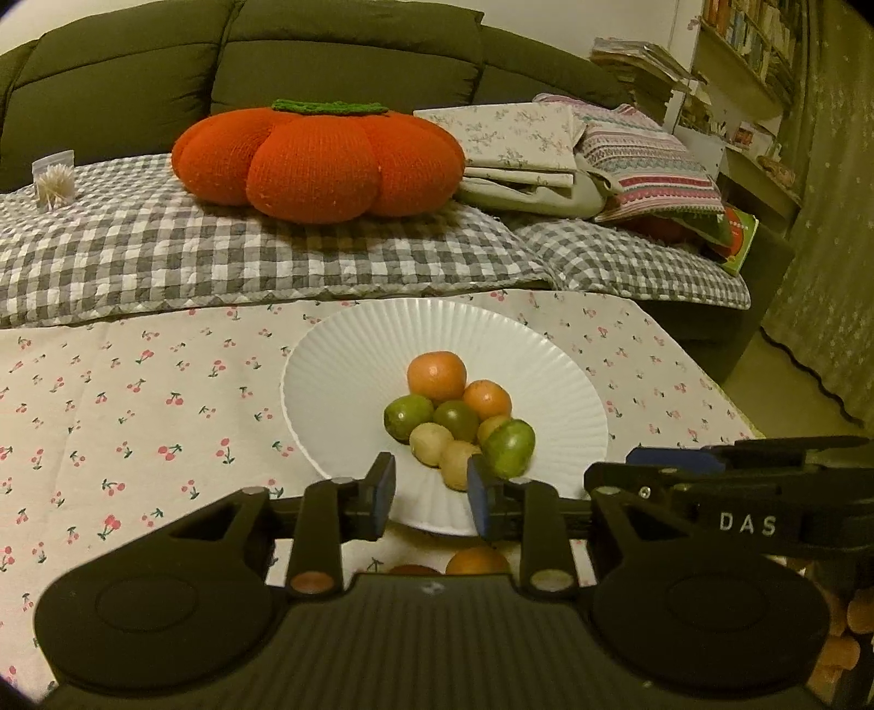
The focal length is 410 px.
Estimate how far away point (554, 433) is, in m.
0.261
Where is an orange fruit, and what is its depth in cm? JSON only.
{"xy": [435, 376], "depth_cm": 26.8}
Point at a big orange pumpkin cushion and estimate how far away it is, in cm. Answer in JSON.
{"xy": [305, 164], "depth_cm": 32.1}
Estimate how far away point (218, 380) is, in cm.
26.7
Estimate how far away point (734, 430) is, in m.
0.327
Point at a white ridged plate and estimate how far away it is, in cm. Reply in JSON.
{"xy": [347, 368], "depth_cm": 27.5}
